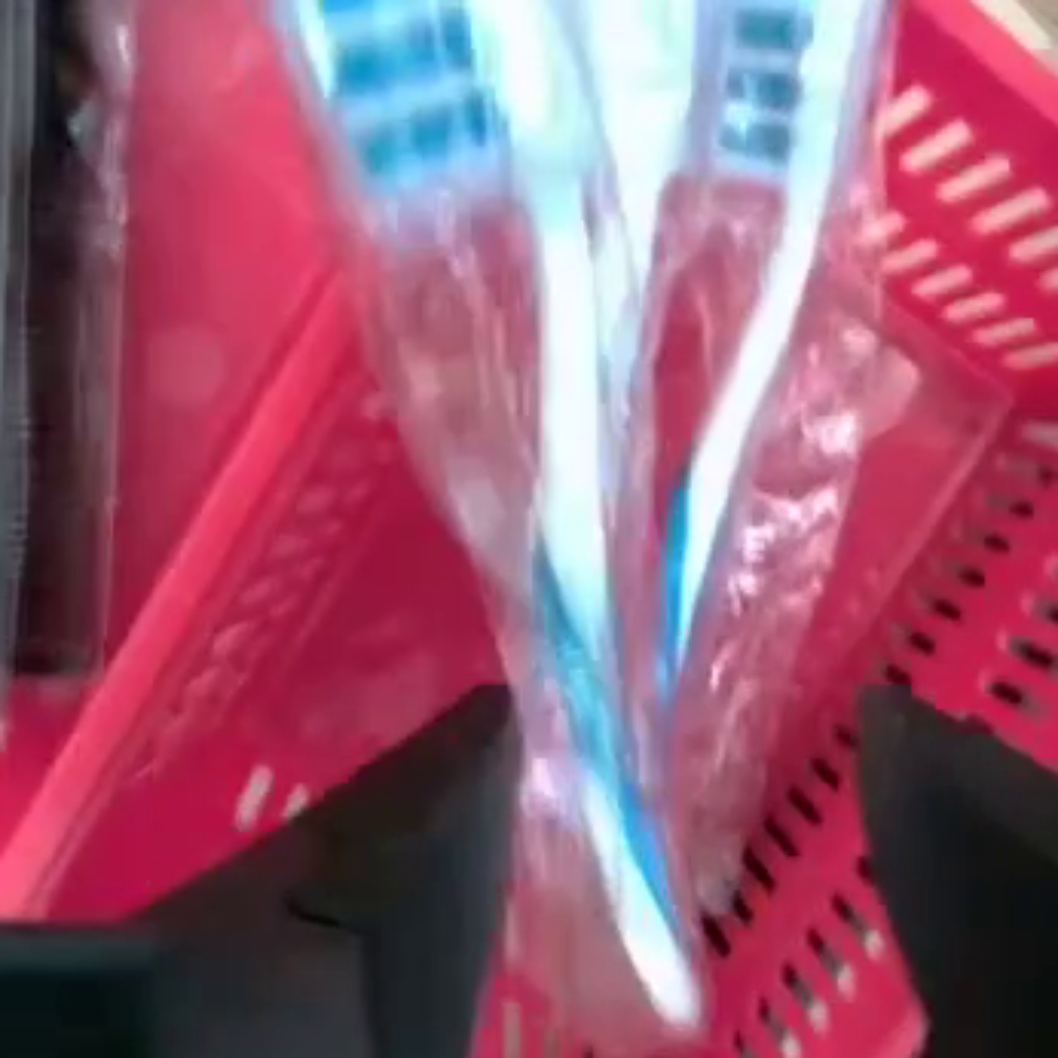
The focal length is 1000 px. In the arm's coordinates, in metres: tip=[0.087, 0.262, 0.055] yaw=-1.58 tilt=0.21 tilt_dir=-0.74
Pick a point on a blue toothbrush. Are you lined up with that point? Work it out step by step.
Blue toothbrush: pixel (447, 77)
Where the gripper would land: (603, 591)
Error right in the picture ≈ -0.026 m
Error up in the picture ≈ 0.062 m
Picture right, in the arm's axes = (cos(yaw), sin(yaw)) = (cos(-1.58), sin(-1.58)) = (-0.009, -1.000)
Picture up, in the arm's axes = (-sin(yaw), cos(yaw)) = (1.000, -0.009)
Move = error right × picture right + error up × picture up = -0.026 × (-0.009, -1.000) + 0.062 × (1.000, -0.009) = (0.062, 0.025) m
Goal = tip + move = (0.087, 0.262) + (0.062, 0.025) = (0.149, 0.287) m
Distance to move = √(0.062² + 0.025²) = 0.067 m
Lined up (within 0.02 m)? 0.067 ≥ 0.02, so no
